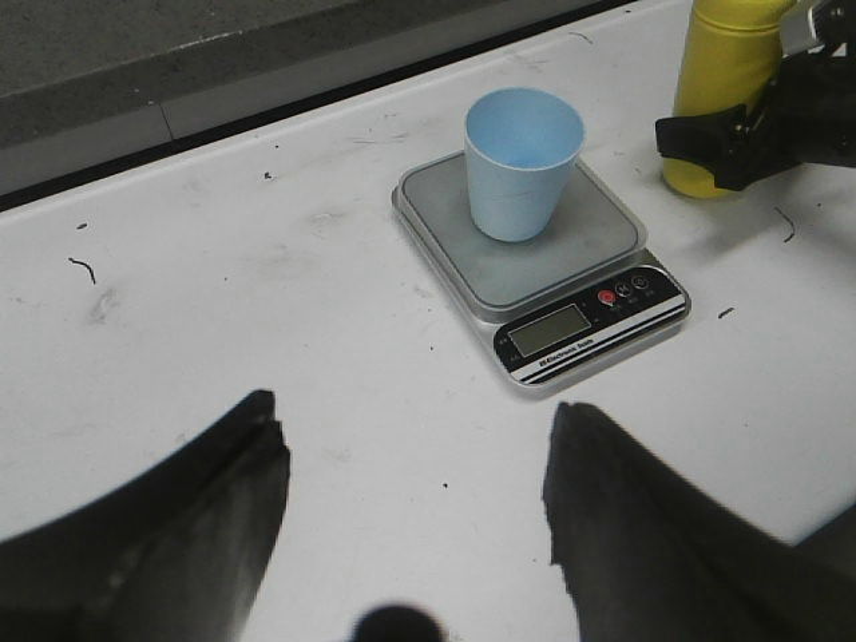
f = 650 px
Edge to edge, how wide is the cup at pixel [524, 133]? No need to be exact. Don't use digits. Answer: seven centimetres
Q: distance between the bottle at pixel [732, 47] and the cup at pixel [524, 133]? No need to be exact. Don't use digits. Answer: fourteen centimetres
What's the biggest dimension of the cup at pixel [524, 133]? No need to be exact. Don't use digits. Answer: ten centimetres
